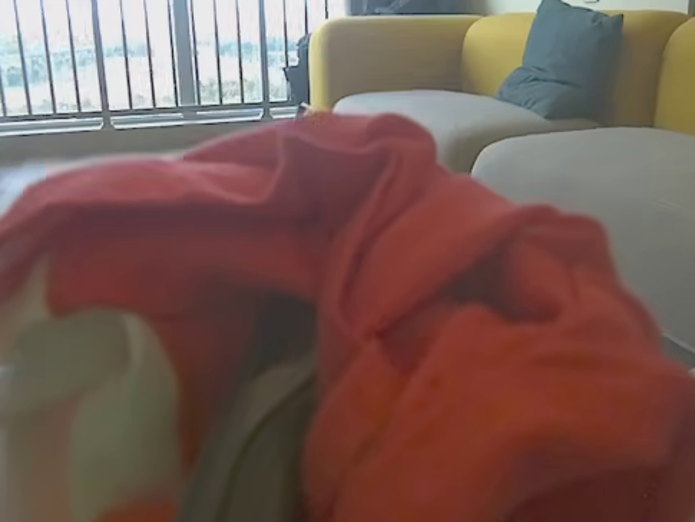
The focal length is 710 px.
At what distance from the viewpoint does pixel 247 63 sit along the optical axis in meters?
3.64

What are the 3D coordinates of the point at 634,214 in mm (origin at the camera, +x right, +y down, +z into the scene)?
(508, -83, 1236)

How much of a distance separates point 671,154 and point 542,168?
25.6 cm

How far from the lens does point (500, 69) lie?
8.082 feet

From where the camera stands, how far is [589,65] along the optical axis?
6.046 feet

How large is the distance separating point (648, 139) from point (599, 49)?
0.43 meters

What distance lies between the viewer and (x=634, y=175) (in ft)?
4.19

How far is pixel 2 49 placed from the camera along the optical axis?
3.23 m

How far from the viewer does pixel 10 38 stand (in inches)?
127.25

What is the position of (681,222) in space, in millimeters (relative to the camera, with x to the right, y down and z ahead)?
(545, -62, 1136)

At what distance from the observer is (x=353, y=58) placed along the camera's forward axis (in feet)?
9.09

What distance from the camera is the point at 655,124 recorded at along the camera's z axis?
5.953ft

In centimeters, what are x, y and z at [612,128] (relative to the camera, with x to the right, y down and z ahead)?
(71.0, -35.5, 184.9)

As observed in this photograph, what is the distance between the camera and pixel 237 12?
354.1cm
